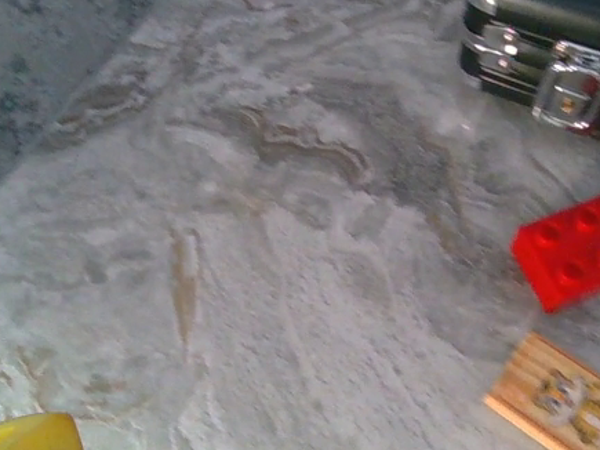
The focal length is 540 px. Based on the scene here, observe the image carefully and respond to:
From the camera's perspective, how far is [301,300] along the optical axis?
22.3 cm

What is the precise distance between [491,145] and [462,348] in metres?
0.094

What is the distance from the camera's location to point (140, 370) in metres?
0.222

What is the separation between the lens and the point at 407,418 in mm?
195

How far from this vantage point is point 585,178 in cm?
22.3

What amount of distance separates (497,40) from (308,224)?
4.22 inches

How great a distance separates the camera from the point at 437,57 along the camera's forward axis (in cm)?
26.6

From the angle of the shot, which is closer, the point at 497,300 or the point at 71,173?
the point at 497,300

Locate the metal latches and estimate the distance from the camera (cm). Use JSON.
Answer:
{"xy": [570, 93], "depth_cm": 19.9}

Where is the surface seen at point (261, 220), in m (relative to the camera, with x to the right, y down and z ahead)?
(-0.017, -0.002, 0.243)

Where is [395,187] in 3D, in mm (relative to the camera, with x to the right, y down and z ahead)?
(42, -17, 238)

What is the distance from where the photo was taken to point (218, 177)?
0.257 meters

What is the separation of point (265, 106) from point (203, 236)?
0.073m

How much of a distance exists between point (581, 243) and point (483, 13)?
0.094m

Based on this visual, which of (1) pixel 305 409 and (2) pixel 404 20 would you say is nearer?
(1) pixel 305 409

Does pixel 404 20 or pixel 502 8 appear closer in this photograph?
pixel 502 8

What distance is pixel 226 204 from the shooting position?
250 millimetres

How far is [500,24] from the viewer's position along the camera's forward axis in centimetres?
20.3
